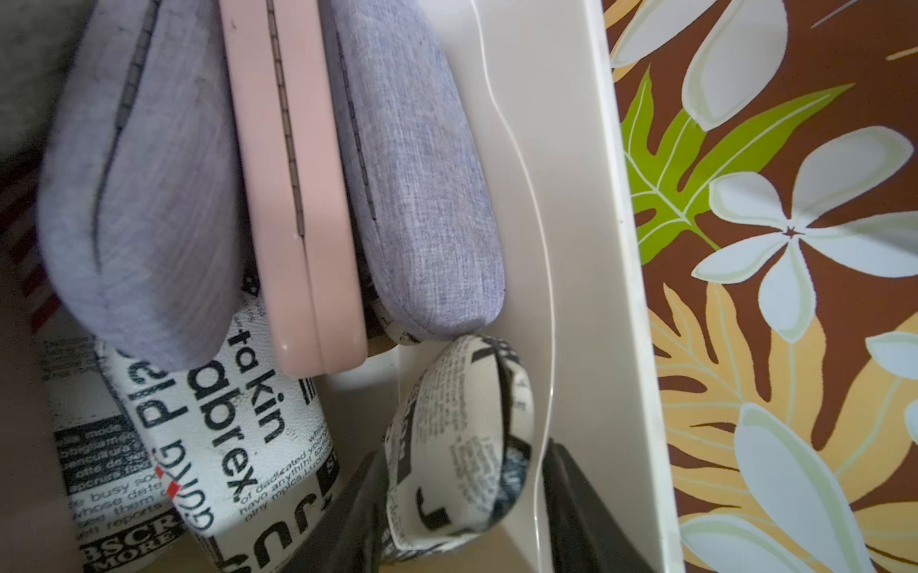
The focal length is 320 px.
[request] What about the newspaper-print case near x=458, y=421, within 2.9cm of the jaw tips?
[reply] Yes.
